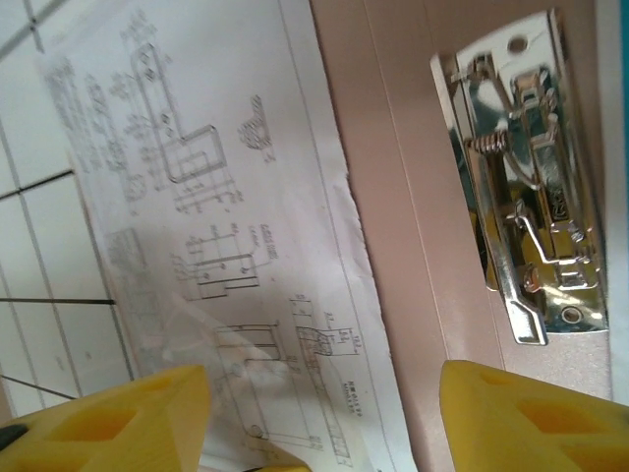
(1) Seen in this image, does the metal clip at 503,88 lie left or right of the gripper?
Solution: Right.
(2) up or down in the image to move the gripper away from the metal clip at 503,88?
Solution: Down.
